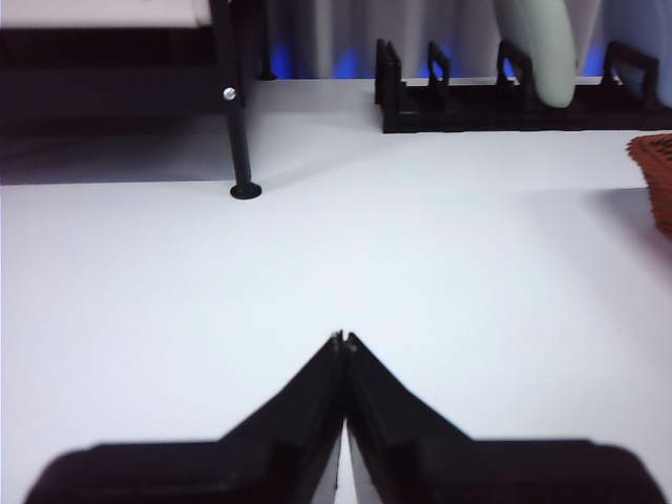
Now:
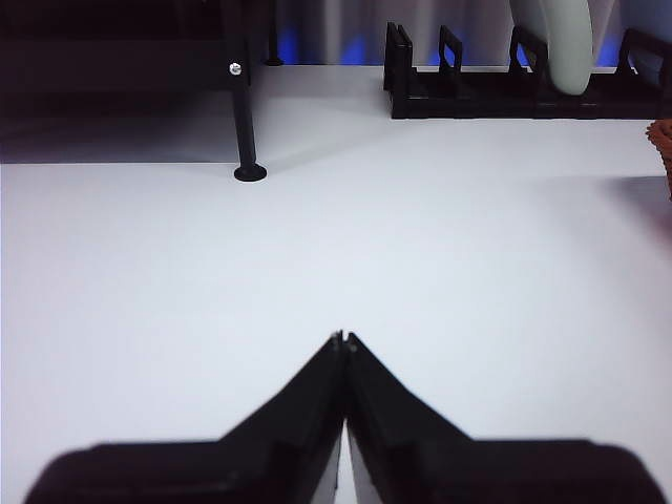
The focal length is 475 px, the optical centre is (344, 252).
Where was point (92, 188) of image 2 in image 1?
[91, 208]
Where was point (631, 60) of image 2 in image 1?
[615, 71]
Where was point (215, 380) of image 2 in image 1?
[216, 398]
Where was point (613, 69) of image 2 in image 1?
[598, 80]
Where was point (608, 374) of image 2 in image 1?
[592, 384]
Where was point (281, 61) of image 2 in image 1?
[274, 76]
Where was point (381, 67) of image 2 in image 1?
[372, 81]
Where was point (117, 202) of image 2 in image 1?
[116, 222]
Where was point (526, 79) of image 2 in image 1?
[513, 92]
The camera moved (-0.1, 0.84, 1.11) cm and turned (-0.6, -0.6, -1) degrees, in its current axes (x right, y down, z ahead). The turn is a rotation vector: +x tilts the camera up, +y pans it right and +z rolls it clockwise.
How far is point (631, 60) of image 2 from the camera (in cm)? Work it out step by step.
Same point in image 1: (615, 71)
Lens distortion: small
Without the rotation = (615, 71) rotated by (0.6, 0.6, 1) degrees = (626, 69)
Disparity in y = 69 − 60 = 9 px, too small to triangulate
Estimated depth ≈ 60.4 cm
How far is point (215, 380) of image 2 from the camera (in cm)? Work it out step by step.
Same point in image 1: (216, 398)
Lens distortion: small
Without the rotation = (216, 398) rotated by (0.6, 0.6, 1) degrees = (219, 390)
Disparity in y = 390 − 380 = 10 px
Pixels from centre = 390 − 252 = 138 px
Depth = (focal length × move down − pixels from centre × move ahead) ÷ disparity = (475 × 0.84 − 138 × 1.11) ÷ 10 = (399 − 153.18) ÷ 10 = 245.82 ÷ 10 = 24.6 cm
